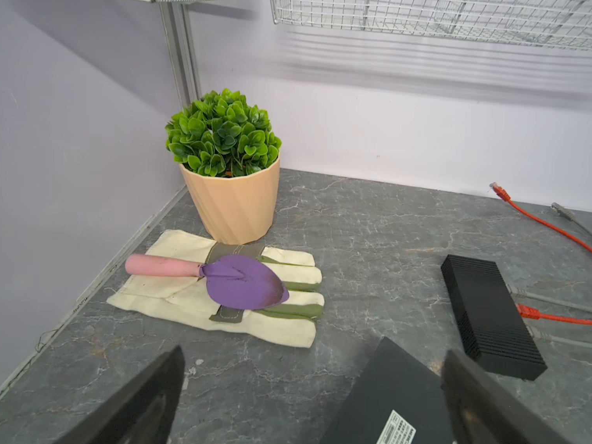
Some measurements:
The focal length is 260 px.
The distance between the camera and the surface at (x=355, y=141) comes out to 0.556 m.
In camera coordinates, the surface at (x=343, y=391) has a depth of 0.267 m.
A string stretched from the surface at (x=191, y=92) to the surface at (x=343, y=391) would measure 0.550 m.
